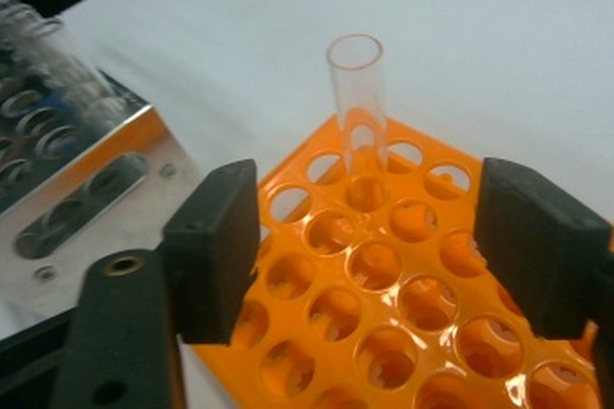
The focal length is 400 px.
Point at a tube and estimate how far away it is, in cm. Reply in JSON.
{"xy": [355, 51], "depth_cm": 10.7}
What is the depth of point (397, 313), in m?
0.129
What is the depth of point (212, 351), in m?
0.133
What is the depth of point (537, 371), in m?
0.113
